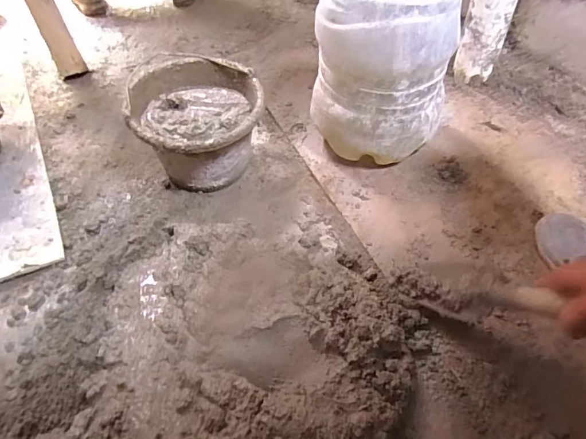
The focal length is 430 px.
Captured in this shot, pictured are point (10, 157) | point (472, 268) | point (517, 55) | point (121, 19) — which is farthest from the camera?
point (121, 19)

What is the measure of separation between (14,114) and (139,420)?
78.0cm

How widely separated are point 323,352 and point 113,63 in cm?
91.1

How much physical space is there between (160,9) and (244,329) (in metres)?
1.10

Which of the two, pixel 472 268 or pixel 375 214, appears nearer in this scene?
pixel 472 268

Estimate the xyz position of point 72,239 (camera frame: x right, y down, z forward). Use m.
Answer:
(-0.364, 0.034, 0.717)

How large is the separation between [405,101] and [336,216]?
217 millimetres

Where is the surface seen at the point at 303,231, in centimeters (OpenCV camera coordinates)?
(1.7, 2.0, 73.4)

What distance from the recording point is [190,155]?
0.68 metres

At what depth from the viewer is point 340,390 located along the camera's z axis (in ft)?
1.67

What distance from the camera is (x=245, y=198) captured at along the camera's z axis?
30.99 inches

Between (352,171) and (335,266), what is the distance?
8.33 inches

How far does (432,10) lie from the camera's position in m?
0.58

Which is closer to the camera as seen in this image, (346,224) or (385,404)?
(385,404)

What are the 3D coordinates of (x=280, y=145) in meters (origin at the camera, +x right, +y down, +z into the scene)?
(-0.025, -0.149, 0.869)

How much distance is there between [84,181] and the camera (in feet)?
2.66

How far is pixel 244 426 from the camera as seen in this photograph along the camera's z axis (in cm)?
47.2

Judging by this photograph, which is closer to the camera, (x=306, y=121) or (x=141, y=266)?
(x=141, y=266)

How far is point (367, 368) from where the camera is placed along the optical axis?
0.52 m

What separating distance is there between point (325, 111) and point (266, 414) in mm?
493

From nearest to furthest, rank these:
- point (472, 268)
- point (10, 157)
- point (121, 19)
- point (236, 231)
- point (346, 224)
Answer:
point (472, 268) < point (236, 231) < point (346, 224) < point (10, 157) < point (121, 19)

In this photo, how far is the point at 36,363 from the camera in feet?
1.79

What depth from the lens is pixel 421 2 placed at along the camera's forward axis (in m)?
0.57
